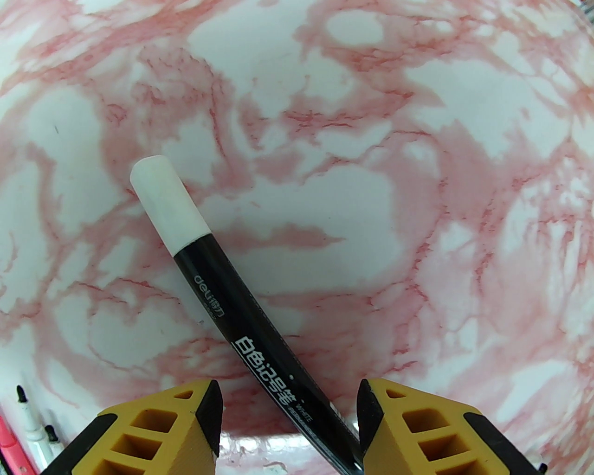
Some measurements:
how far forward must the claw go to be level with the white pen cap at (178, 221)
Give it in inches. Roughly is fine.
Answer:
The forward offset of the white pen cap at (178, 221) from the gripper's fingertips along the tool axis is 1in.
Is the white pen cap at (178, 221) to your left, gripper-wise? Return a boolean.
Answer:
true
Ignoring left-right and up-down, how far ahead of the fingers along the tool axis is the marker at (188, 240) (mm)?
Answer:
Ignoring sideways offset, the marker at (188, 240) is ahead of the fingertips along the tool axis by 21mm.
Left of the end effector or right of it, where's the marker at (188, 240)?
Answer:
To line up with the marker at (188, 240), the gripper must shift left.
